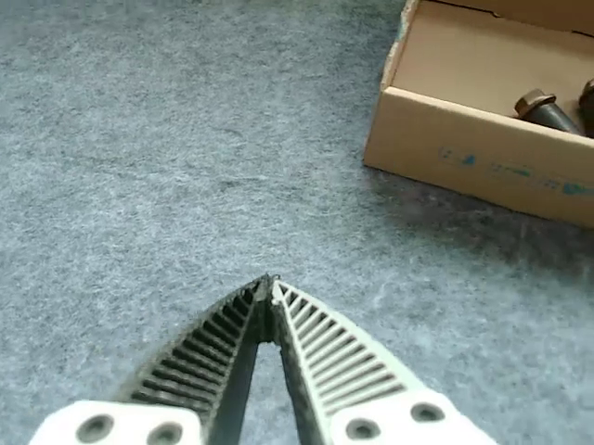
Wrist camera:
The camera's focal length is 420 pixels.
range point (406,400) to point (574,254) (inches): 6.3
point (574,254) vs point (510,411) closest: point (510,411)
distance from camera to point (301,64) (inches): 9.9
